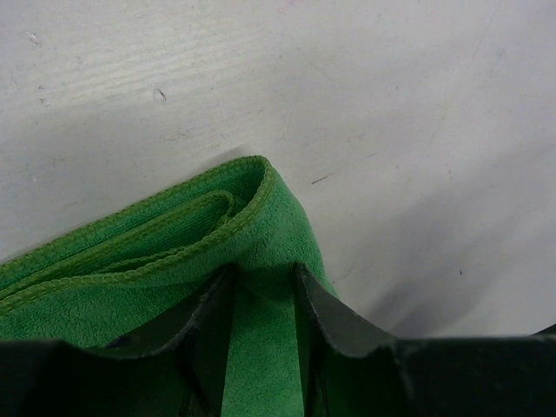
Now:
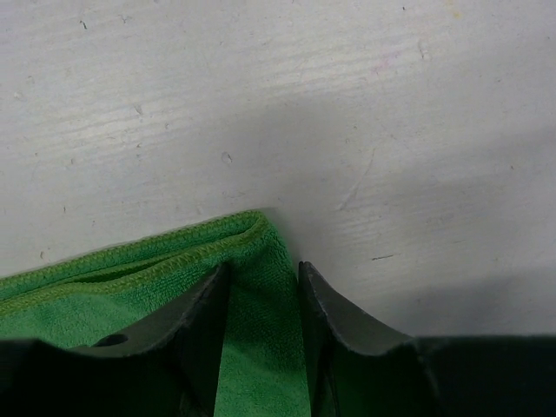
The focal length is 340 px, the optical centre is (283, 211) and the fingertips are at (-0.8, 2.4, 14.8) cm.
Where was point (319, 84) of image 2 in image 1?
[244, 14]
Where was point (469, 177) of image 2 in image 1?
[373, 99]
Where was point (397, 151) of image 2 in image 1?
[317, 78]
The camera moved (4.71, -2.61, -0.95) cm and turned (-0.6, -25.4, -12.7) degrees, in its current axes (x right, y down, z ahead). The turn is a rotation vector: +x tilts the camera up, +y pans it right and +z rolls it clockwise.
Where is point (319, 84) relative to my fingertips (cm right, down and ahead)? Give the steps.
Match in image 1: (244, 14)
Lens distortion: small
Without the rotation = (244, 14) rotated by (0.6, 25.4, 12.7) degrees = (449, 7)
Parallax in x = 449 - 319 = 130 px
Pixels from centre = 449 - 283 = 166 px
Depth = (focal length * move right - pixels from centre * move ahead) / parallax = (340 * 4.71 - 166 * (-0.95)) / 130 = (1601.4 - (-157.7)) / 130 = 1759.1 / 130 = 13.5 cm
Right of the camera = (x - centre x) * depth / focal length = (319 - 283) * 13.5 / 340 = 1.4 cm
Down from the camera = (y - centre y) * depth / focal length = (84 - 211) * 13.5 / 340 = -5.0 cm
From the fingertips = (right, down, depth) - fingertips = (1.4, -5.0, 13.5) - (-0.8, 2.4, 14.8) = (2.2, -7.4, -1.3) cm
If I closed now, would that point be between the fingertips? no
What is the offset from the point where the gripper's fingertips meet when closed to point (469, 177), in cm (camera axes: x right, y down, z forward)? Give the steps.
Match in image 1: (373, 99)
Lens distortion: small
Without the rotation = (373, 99) rotated by (0.6, 25.4, 12.7) degrees = (604, 111)
Parallax in x = 604 - 469 = 135 px
Pixels from centre = 604 - 283 = 321 px
Depth = (focal length * move right - pixels from centre * move ahead) / parallax = (340 * 4.71 - 321 * (-0.95)) / 135 = (1601.4 - (-304.95)) / 135 = 1906.35 / 135 = 14.1 cm
Right of the camera = (x - centre x) * depth / focal length = (469 - 283) * 14.1 / 340 = 7.7 cm
Down from the camera = (y - centre y) * depth / focal length = (177 - 211) * 14.1 / 340 = -1.4 cm
From the fingertips = (right, down, depth) - fingertips = (7.7, -1.4, 14.1) - (-0.8, 2.4, 14.8) = (8.5, -3.8, -0.7) cm
If I closed now, would that point be between the fingertips? no
